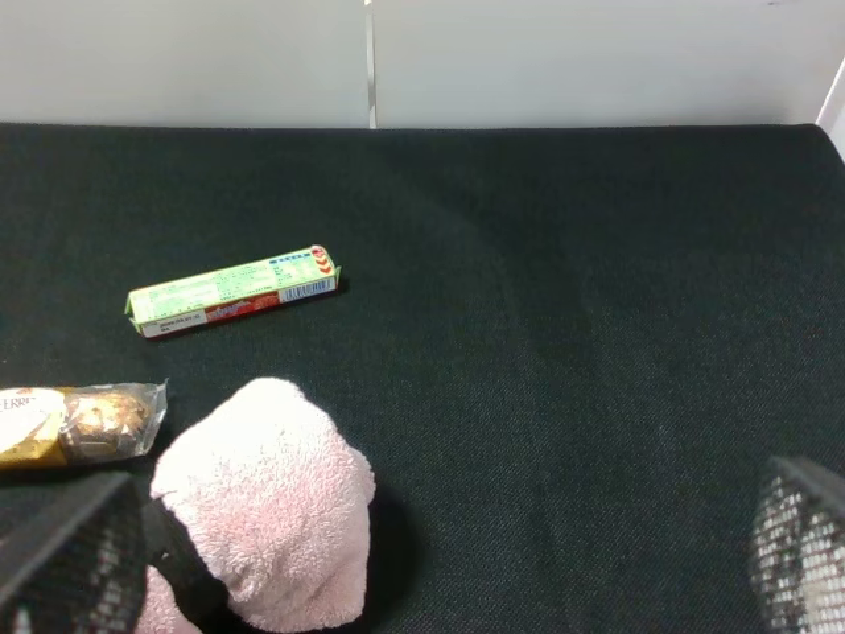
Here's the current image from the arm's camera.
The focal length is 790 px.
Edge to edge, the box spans 32 mm.
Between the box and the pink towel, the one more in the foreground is the pink towel.
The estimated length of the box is 133 mm.
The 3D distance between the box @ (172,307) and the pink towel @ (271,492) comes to 195 mm.
